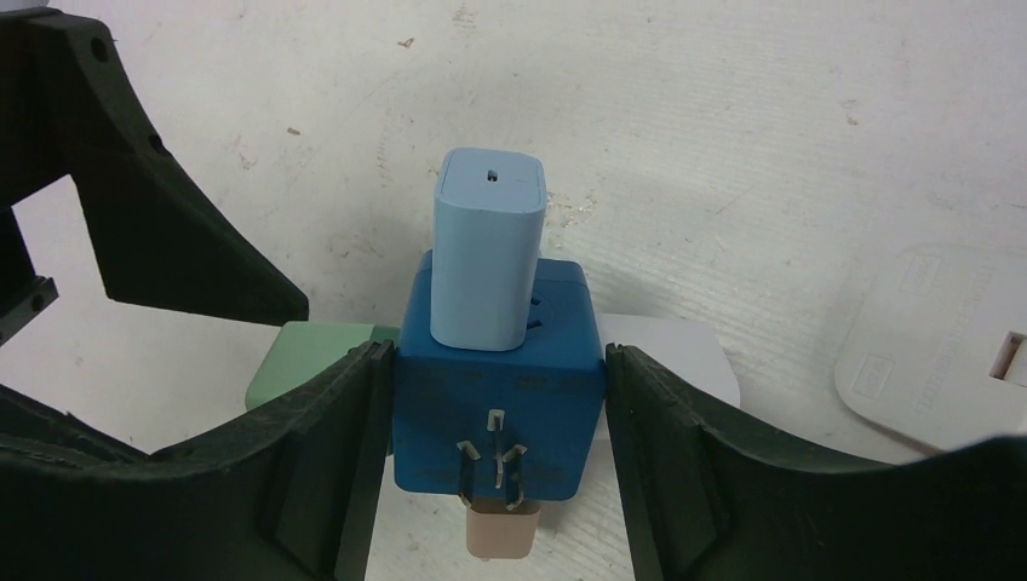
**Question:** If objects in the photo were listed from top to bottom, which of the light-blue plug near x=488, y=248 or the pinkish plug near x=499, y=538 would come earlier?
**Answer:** the light-blue plug

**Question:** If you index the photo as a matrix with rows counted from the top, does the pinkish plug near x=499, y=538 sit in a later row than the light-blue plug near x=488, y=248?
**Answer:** yes

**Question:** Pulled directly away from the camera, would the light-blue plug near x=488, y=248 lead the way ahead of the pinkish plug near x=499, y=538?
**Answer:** no

